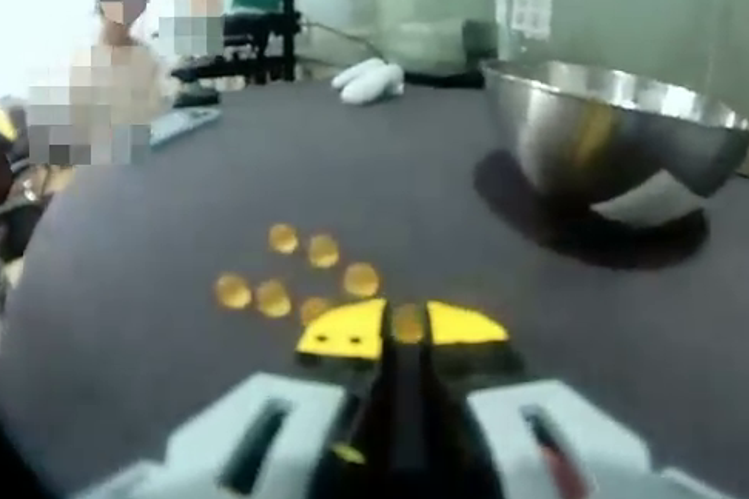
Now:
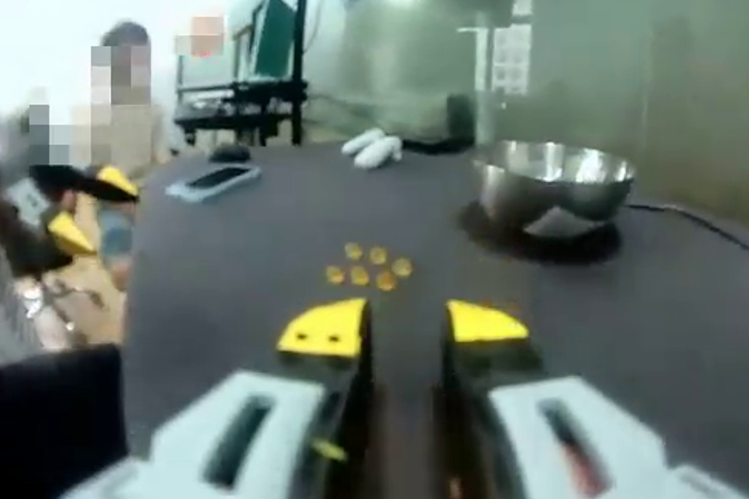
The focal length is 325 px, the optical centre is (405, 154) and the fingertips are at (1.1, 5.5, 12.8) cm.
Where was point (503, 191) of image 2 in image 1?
[557, 131]
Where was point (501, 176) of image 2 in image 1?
[554, 104]
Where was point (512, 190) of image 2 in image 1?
[577, 131]
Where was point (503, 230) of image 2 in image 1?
[542, 200]
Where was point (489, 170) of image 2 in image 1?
[531, 92]
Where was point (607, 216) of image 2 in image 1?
[715, 188]
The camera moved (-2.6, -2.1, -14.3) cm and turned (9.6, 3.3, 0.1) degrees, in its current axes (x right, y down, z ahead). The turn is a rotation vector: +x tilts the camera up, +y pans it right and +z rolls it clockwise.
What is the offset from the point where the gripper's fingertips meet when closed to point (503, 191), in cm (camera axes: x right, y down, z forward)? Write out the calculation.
In image 1: (557, 131)
Lens distortion: too large to triangulate
Depth ≈ 29.1 cm
Right of the camera ≈ 9.1 cm
Down from the camera ≈ 3.5 cm
From the fingertips = (right, down, depth) - fingertips = (9.1, 3.5, 29.1) - (1.1, 5.5, 12.8) = (8.0, -2.0, 16.3) cm
Between the fingers? no
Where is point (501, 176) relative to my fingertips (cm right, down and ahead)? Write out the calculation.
In image 1: (554, 104)
Lens distortion: too large to triangulate
Depth ≈ 28.3 cm
Right of the camera ≈ 8.7 cm
Down from the camera ≈ 2.0 cm
From the fingertips = (right, down, depth) - fingertips = (8.7, 2.0, 28.3) - (1.1, 5.5, 12.8) = (7.6, -3.5, 15.5) cm
Between the fingers? no
